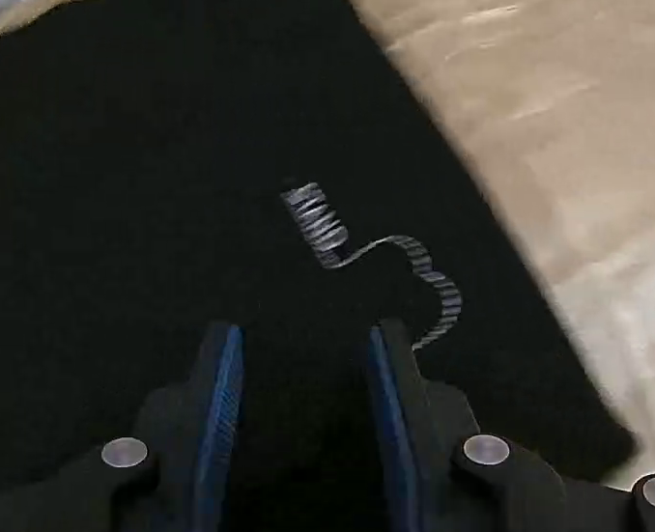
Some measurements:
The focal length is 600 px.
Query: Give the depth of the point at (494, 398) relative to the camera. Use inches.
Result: ~5.4 inches
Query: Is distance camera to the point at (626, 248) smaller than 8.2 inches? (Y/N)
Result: Y
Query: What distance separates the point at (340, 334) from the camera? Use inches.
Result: ~6.1 inches
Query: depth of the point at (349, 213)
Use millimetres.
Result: ~174 millimetres
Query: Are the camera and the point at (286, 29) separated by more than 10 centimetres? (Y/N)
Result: Y
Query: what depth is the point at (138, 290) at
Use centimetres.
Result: ~17.2 centimetres
